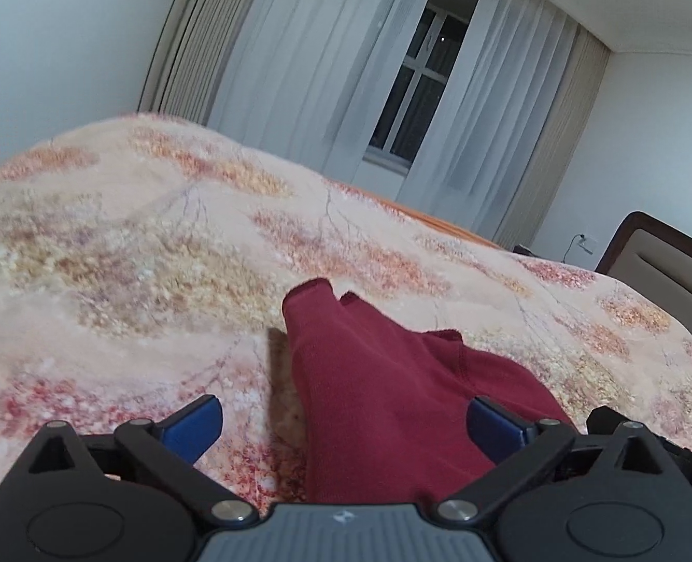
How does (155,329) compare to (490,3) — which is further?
(490,3)

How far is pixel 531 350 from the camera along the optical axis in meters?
0.490

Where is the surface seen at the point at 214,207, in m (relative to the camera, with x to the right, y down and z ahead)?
(-0.165, -0.094, 0.461)

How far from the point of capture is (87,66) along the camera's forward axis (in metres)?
1.411

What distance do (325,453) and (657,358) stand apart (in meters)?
0.938

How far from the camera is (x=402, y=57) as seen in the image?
2367 mm

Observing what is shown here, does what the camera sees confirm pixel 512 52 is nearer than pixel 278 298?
No

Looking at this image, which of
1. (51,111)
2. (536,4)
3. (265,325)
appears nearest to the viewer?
(265,325)

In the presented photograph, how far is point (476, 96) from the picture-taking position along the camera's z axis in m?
2.508

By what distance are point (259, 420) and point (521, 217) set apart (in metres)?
3.098

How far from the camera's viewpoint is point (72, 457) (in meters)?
0.065

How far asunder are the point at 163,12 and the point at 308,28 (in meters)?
1.019

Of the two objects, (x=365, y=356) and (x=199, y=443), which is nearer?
(x=199, y=443)

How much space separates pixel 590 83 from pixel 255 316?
11.163ft

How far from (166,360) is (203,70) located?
2.655m

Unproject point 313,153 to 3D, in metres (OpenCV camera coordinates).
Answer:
(-0.228, -0.902, 2.601)

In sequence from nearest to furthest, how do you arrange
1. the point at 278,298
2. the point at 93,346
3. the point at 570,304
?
the point at 93,346
the point at 278,298
the point at 570,304

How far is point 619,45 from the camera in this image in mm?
2099

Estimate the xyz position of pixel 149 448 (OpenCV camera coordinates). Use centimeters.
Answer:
(-4.7, 3.9, 7.6)

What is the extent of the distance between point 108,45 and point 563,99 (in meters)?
3.173

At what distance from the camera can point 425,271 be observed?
598 millimetres

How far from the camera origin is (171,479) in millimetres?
65

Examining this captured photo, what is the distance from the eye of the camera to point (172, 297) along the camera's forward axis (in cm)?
28.5
